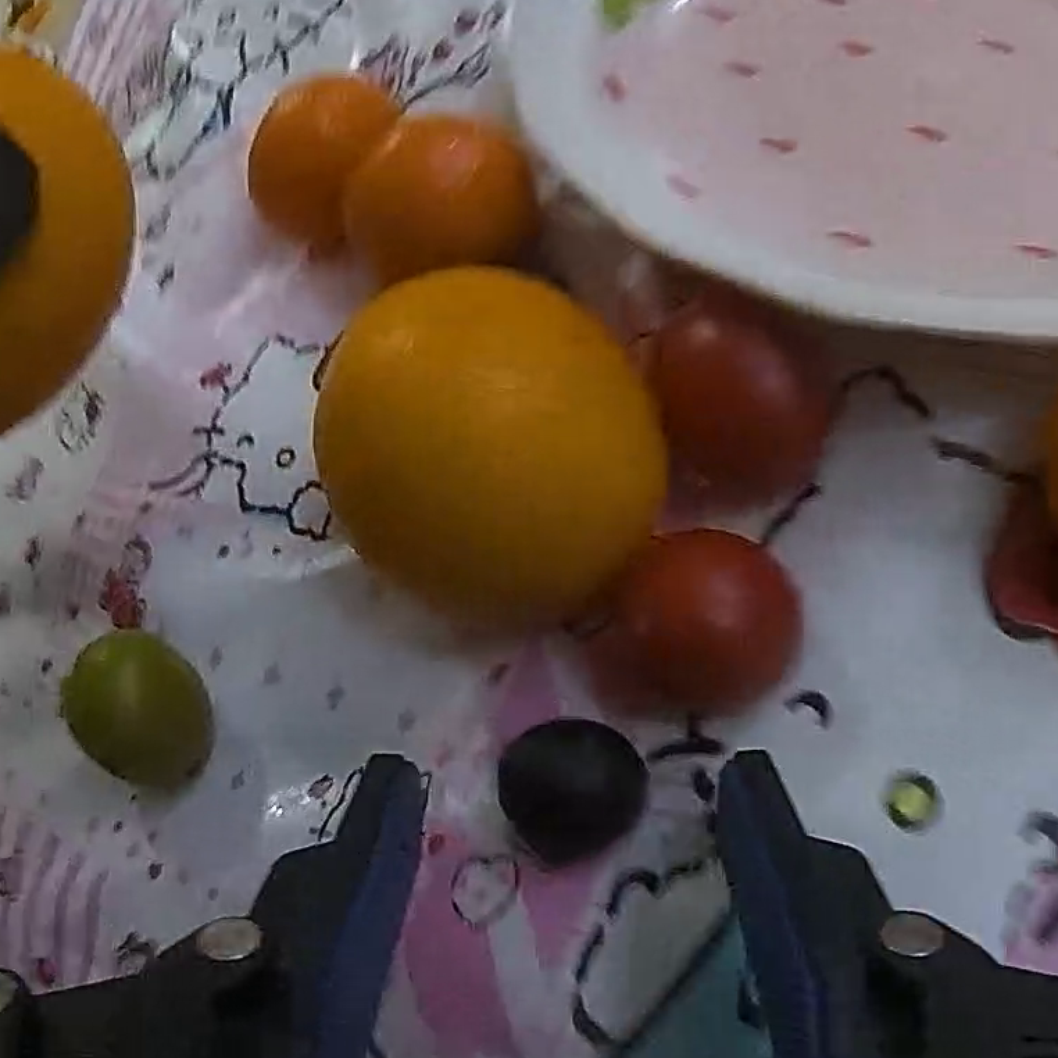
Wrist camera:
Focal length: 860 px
> The arm nudges the grape near 140,707 directly toward the blueberry. In which image direction does the grape near 140,707 move, right or left?
right
> To put the grape near 140,707 on the opposite side of the blueberry in the camera's view, should it be moved right or left?
right
> In a left-to-right scan of the image, is the plate near 908,81 met after or before the midpoint?
after
